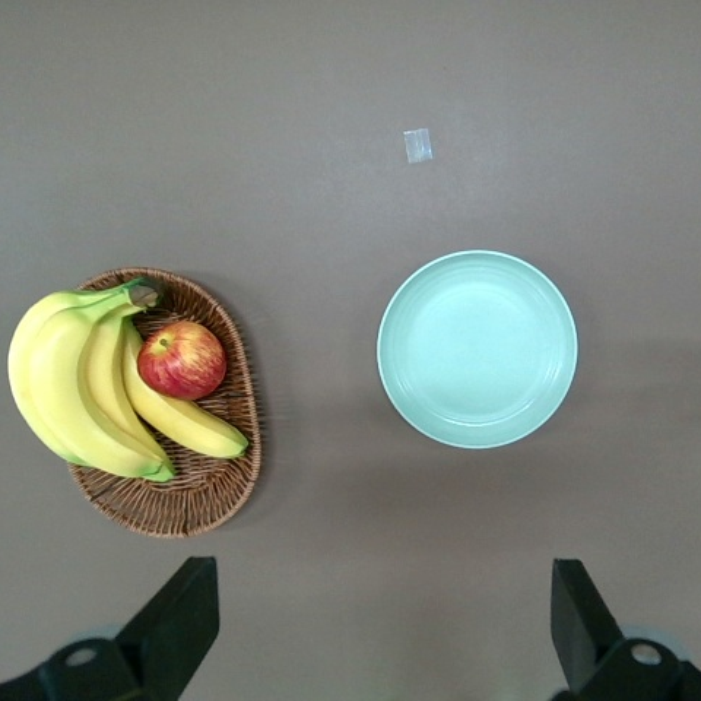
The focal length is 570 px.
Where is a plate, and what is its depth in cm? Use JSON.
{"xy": [478, 329], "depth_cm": 57.5}
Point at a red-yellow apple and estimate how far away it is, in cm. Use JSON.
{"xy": [181, 358], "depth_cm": 52.1}
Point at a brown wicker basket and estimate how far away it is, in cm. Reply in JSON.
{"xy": [208, 489], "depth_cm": 60.2}
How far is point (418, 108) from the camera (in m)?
0.55
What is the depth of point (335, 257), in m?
0.57
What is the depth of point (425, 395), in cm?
58.2
